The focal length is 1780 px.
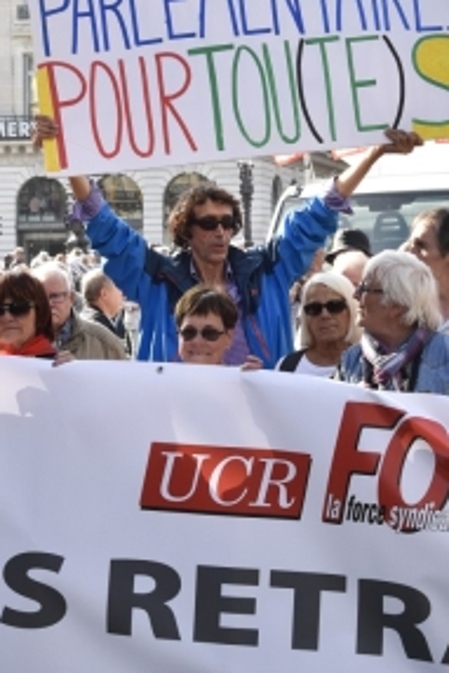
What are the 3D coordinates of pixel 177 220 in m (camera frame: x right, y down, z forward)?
(-0.17, -0.42, 6.44)

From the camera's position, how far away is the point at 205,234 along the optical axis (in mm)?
6304

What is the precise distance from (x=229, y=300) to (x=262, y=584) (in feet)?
3.80

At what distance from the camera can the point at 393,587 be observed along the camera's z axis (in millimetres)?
5165

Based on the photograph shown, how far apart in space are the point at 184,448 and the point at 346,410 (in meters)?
0.50

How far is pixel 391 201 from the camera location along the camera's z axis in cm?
1271

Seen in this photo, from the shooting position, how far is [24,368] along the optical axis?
18.2 ft

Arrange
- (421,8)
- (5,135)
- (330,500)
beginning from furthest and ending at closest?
(5,135) → (421,8) → (330,500)

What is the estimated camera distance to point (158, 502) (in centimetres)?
535

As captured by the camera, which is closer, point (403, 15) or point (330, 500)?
point (330, 500)

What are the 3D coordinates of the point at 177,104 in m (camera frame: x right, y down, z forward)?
(-0.17, -0.83, 6.32)

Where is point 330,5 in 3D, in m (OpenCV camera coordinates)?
(0.38, -1.20, 6.39)

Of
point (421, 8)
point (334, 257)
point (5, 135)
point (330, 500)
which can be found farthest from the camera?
point (5, 135)

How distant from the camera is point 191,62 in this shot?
6359 mm

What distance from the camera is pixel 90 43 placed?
252 inches

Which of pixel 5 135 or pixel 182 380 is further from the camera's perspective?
pixel 5 135

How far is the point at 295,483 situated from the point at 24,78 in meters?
59.4

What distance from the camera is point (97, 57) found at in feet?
20.9

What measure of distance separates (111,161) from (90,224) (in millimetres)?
241

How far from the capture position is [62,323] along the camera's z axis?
295 inches

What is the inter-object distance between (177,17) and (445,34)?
98cm

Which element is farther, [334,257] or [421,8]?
[334,257]

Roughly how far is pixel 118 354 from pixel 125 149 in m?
1.54
